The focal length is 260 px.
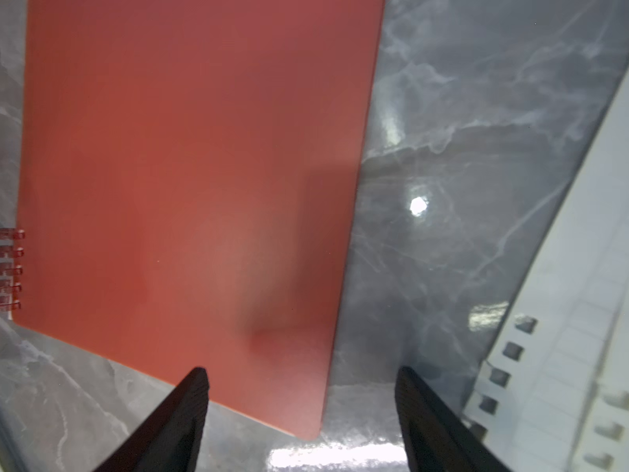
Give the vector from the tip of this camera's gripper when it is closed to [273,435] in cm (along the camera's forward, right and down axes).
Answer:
(2.2, -1.4, 3.3)

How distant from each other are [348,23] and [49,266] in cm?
19.0

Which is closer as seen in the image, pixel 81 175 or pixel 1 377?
pixel 81 175

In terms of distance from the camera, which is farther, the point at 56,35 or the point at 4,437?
the point at 4,437

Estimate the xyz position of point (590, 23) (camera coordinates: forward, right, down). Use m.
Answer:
(0.082, 0.083, -0.059)

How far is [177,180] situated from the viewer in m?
0.118

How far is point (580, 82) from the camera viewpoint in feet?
0.275

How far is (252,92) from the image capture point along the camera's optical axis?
0.106 meters

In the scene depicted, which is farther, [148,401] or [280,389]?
[148,401]

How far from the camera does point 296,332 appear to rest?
0.109 m

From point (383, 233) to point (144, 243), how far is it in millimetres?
112

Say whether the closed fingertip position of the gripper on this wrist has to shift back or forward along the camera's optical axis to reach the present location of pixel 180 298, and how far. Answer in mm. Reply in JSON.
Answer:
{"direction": "forward", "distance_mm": 26}

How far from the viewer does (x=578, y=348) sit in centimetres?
8.8

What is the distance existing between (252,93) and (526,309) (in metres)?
0.123

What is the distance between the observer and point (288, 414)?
0.371ft

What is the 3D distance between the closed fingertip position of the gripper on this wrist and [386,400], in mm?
34

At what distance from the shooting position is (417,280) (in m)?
0.099

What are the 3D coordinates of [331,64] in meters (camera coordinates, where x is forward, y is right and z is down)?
(0.098, 0.006, -0.059)

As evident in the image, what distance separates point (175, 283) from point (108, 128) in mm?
80

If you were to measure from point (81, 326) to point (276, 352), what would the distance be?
0.377ft

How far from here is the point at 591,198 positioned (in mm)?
84

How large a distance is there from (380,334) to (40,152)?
0.198 meters

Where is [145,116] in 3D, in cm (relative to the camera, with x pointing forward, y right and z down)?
(12.0, -8.0, -5.2)

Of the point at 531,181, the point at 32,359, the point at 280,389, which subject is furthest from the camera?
the point at 32,359

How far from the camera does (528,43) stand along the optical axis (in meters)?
0.086

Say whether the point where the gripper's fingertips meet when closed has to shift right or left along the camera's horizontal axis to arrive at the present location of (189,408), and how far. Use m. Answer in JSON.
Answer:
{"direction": "left", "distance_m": 0.034}

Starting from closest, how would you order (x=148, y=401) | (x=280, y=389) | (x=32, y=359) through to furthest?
(x=280, y=389) → (x=148, y=401) → (x=32, y=359)
